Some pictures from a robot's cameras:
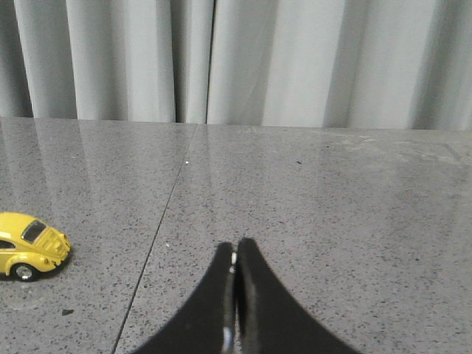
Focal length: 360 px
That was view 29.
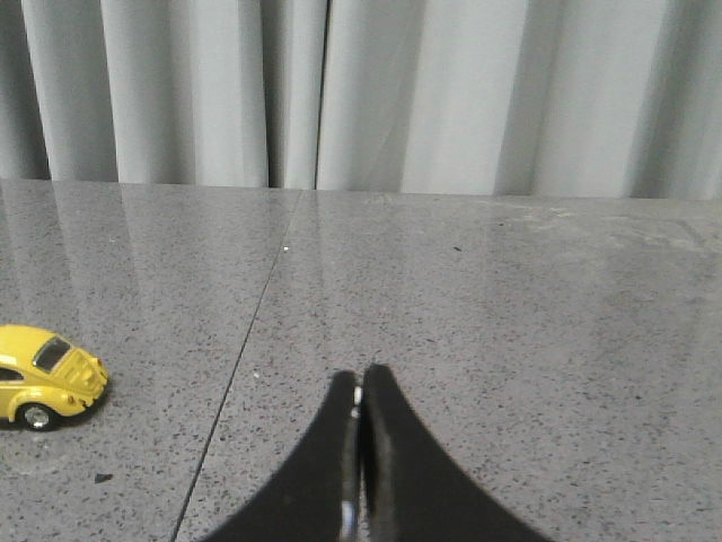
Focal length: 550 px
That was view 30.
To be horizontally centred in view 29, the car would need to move right.
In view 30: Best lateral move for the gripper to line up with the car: left.
